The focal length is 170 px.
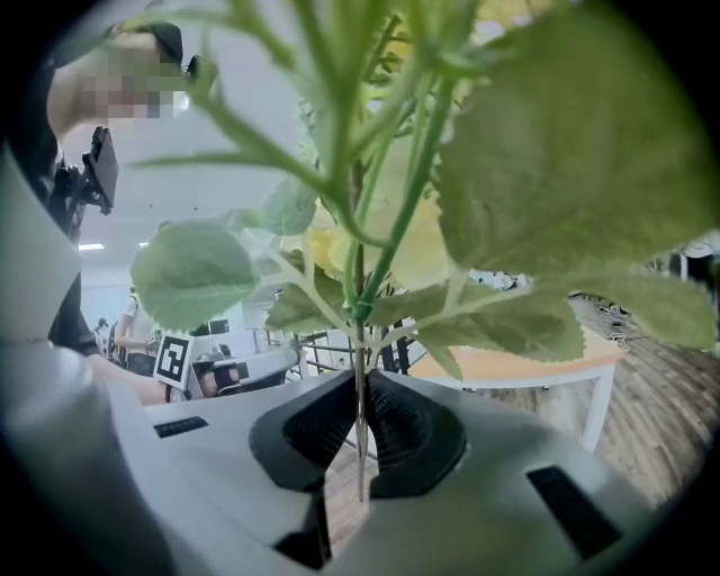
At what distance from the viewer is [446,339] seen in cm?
9.0

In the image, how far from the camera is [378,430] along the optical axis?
82 mm

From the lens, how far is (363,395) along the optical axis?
9.4 centimetres

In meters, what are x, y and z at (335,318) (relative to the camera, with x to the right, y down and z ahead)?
(-0.015, 0.019, 0.097)

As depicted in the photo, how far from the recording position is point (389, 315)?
96mm

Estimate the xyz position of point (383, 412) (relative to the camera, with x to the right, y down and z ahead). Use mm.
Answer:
(12, 69, 80)

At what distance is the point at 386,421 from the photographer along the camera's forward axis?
0.076m

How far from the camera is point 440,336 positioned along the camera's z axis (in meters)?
0.091

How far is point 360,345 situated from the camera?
0.318 ft

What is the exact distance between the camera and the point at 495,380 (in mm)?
483

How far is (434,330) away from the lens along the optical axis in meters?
0.092
